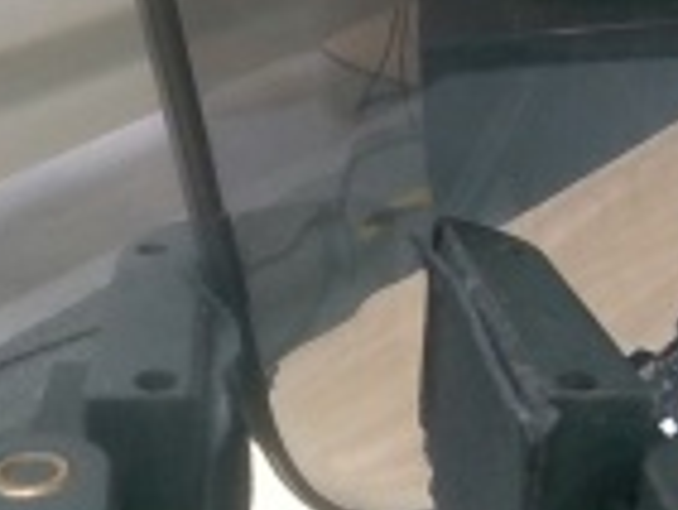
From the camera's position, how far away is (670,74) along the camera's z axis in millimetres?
143

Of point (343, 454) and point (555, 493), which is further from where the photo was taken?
point (343, 454)

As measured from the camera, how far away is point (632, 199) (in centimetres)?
13.7

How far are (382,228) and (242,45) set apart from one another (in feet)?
0.08

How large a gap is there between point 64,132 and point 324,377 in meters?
1.38

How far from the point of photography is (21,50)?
1316 millimetres

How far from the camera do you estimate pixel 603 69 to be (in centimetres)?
13.1

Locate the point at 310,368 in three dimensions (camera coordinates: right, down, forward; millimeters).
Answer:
(-3, 11, 100)

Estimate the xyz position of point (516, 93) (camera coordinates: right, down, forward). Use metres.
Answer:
(0.019, -0.018, 0.118)

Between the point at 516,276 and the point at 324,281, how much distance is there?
18 millimetres

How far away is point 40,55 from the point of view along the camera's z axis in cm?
133.9

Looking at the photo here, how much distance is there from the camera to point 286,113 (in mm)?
93

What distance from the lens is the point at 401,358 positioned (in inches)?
4.38

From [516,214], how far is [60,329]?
1.45 meters

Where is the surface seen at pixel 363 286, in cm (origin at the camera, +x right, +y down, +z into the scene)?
(0.2, 0.3, 10.4)

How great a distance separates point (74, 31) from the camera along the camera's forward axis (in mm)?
1359

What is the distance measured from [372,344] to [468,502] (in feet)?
0.07

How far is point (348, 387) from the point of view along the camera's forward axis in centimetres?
10.6

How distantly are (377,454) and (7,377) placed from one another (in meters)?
1.40
